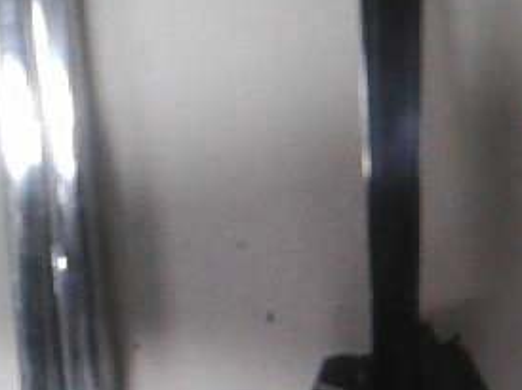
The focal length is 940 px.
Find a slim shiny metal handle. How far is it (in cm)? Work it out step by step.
Position in the image: (69, 381)
Endpoints: (6, 193), (90, 185)
Size in pixels = √((90 − 6)² + (193 − 185)²) = 84 px
Physical size ≈ 1.1 cm
Distance = focal length × physical size ÷ size in pixels = 940 × 1.1 ÷ 84 = 12.3 cm
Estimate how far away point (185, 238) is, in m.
0.123
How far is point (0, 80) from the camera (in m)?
0.116
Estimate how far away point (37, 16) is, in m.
0.114
